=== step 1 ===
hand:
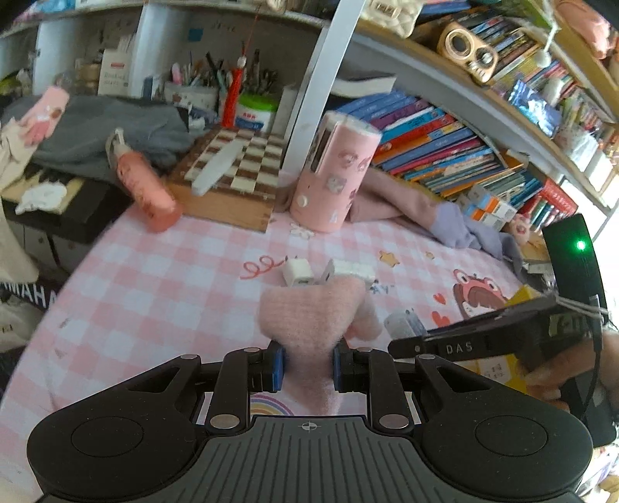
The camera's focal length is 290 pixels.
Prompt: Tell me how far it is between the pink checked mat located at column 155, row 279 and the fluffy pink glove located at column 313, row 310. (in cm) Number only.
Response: 21.8

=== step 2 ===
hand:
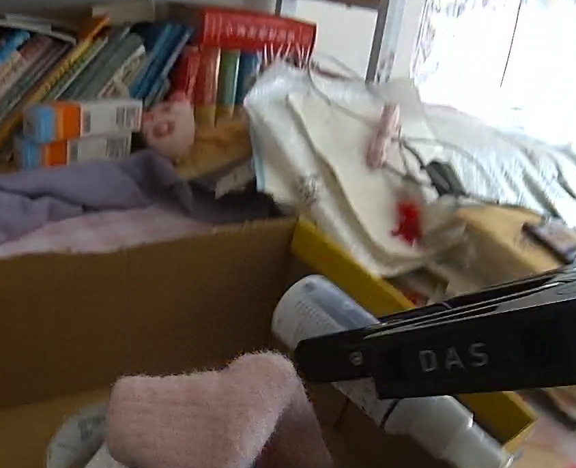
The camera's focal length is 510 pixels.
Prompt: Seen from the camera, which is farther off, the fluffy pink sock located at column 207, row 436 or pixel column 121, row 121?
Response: pixel column 121, row 121

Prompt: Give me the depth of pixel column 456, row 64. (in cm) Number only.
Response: 136.4

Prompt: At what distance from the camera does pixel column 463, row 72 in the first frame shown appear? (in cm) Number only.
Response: 38.2

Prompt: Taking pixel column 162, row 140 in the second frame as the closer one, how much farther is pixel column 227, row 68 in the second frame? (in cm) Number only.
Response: 15.8

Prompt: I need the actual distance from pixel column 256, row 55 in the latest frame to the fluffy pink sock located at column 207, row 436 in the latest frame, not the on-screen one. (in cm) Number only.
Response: 76.9

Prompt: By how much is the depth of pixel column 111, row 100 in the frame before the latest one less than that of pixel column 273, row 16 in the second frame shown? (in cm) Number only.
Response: 39.8

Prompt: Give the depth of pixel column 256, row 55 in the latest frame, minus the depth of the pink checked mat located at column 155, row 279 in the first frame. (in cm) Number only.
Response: 53.1

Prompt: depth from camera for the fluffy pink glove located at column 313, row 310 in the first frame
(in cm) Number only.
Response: 11.8

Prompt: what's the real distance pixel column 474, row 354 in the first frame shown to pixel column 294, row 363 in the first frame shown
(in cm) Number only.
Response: 13.2

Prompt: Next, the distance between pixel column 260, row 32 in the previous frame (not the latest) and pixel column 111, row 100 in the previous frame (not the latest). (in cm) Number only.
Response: 41.2

